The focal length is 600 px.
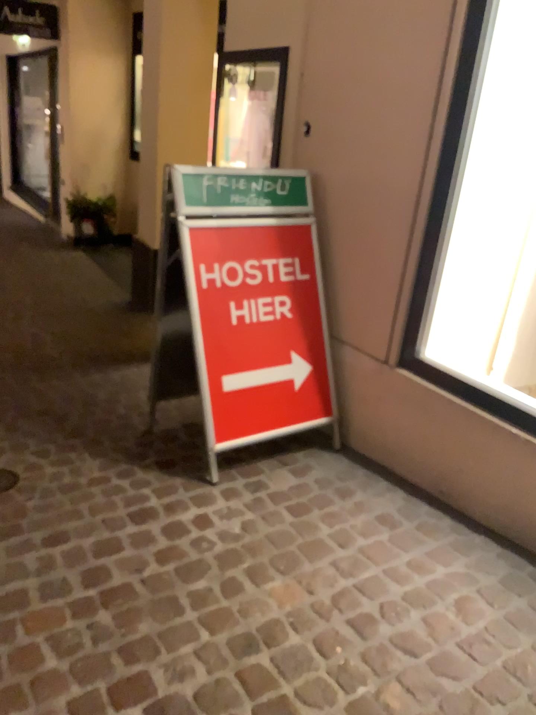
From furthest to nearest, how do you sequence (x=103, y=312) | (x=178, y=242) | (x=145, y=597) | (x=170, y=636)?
(x=103, y=312)
(x=178, y=242)
(x=145, y=597)
(x=170, y=636)

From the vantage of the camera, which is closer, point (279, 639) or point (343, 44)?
point (279, 639)

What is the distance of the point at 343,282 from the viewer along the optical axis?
2502 millimetres

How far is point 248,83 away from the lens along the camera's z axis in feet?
10.3

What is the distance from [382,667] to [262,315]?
1326 millimetres

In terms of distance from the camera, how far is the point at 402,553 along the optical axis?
1.88 m

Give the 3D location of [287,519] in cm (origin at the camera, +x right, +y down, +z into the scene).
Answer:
(7, 58, 205)

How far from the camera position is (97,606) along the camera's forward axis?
1638 millimetres

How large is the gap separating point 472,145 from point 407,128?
24 cm

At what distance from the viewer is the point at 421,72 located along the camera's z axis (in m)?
2.06

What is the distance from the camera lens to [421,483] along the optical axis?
2.27 m

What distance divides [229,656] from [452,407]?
1.12 m

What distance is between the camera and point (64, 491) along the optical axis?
2.16m

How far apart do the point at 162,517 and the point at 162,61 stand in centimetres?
335

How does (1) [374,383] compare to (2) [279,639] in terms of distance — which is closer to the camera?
(2) [279,639]

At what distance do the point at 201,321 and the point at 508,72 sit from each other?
54.3 inches

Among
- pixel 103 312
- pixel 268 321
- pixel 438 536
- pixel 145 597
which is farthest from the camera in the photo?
pixel 103 312

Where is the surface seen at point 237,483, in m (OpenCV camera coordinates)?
(-0.11, 0.51, 2.28)

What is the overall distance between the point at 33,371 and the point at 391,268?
6.66ft

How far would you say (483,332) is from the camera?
247 centimetres

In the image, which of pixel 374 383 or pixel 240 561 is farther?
pixel 374 383

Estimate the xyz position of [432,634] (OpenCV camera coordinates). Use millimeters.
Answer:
(435, 746, 1567)

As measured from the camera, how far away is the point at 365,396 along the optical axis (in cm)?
248
